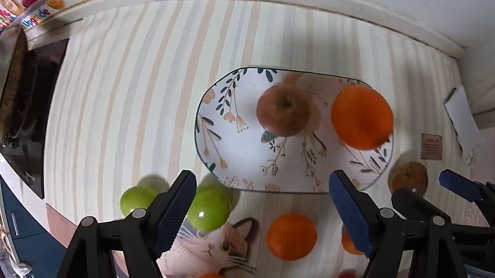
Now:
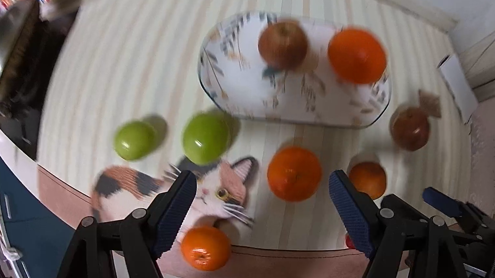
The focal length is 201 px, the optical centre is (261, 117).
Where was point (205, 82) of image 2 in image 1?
[202, 151]
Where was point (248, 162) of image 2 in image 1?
[249, 222]
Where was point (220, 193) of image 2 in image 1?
[224, 248]
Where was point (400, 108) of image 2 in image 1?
[400, 159]
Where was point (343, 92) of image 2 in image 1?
[344, 150]
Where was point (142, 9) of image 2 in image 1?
[131, 51]
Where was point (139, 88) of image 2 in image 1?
[136, 146]
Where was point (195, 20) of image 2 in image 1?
[187, 69]
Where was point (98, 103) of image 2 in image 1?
[98, 156]
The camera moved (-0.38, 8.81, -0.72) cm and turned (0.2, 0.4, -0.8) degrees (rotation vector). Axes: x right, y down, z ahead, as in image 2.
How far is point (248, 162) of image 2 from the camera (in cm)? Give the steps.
Same point in image 1: (249, 222)
Lens distortion: too large to triangulate
Estimated depth ≈ 25.6 cm
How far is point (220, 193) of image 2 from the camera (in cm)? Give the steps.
Same point in image 1: (224, 248)
Lens distortion: too large to triangulate
Estimated depth ≈ 24.6 cm
